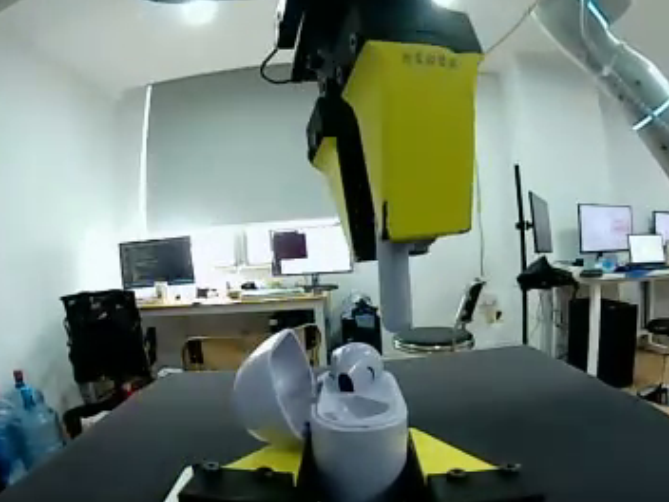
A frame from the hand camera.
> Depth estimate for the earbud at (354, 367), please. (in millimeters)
Depth: 104 mm.
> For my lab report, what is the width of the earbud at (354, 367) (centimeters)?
About 1.4 cm.
